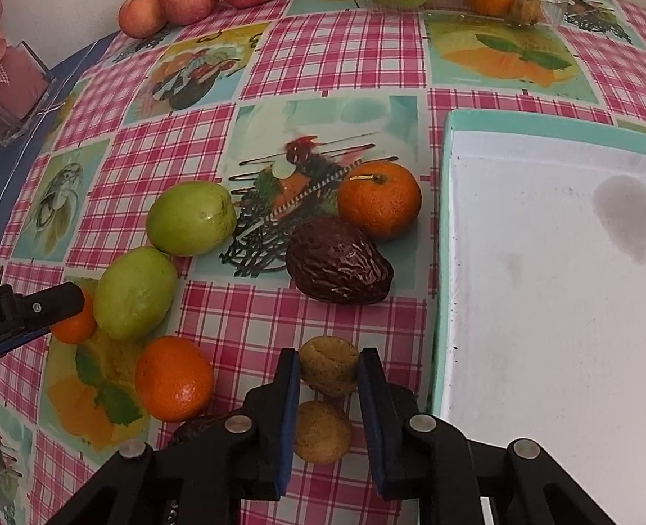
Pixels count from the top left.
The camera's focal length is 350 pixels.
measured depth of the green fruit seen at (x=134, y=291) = 14.0 cm
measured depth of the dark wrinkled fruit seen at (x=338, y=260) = 12.6 cm
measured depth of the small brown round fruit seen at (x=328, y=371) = 12.2 cm
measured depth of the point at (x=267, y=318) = 15.4 cm
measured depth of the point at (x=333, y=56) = 20.2 cm
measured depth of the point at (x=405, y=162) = 16.6 cm
